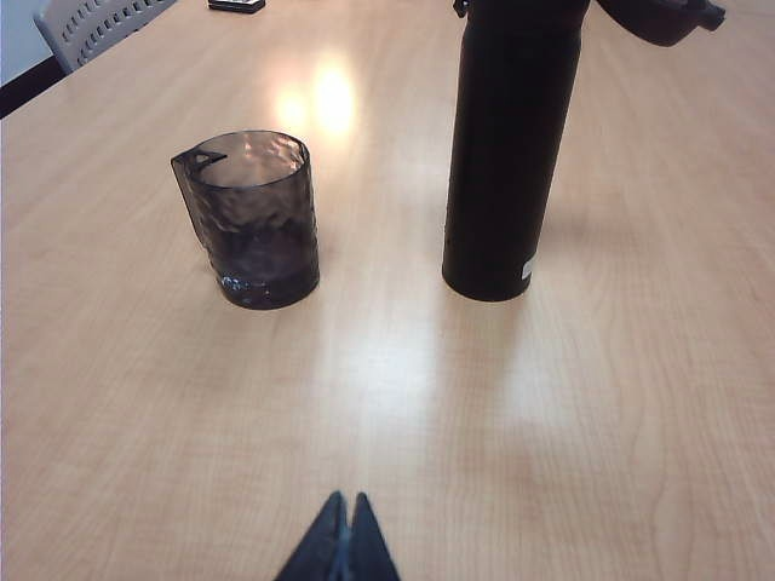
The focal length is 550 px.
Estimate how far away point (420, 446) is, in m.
0.30
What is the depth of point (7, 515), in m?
0.27
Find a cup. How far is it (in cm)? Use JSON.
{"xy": [256, 219], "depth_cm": 32.6}
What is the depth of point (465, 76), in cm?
29.9
